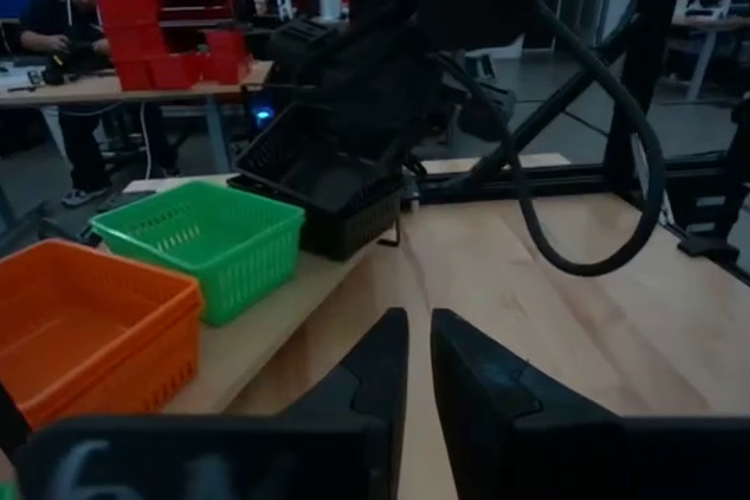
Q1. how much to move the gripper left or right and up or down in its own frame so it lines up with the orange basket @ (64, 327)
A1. 25.0 centimetres left, 10.8 centimetres down

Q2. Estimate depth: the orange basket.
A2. 33.2 centimetres

